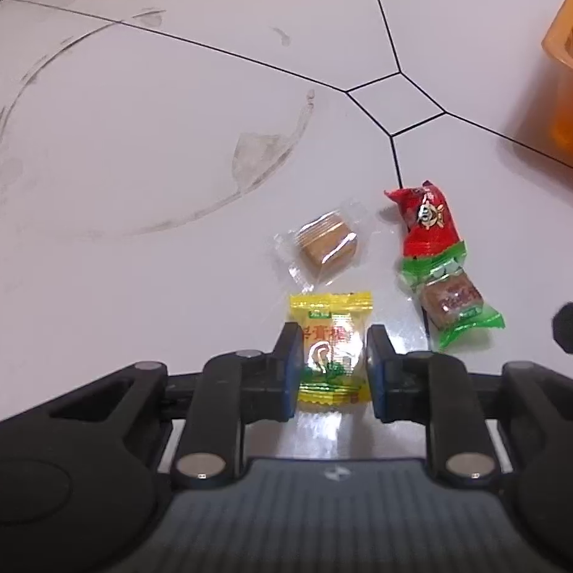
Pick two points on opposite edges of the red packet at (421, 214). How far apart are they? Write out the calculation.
Actual size ≈ 3.3 cm
Edges: (414, 188), (434, 255)
Size in the image = √((434 − 414)² + (255 − 188)²) = 70 px
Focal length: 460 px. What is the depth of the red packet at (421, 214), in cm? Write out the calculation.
Depth = focal length × actual size / size in the image = 460 × 3.3 / 70 = 21.7 cm
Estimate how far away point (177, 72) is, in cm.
28.0
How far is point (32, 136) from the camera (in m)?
0.24
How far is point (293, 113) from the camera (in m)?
0.26
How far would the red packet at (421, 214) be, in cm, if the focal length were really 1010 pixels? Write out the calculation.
Depth = focal length × actual size / size in the image = 1010 × 3.3 / 70 = 47.6 cm
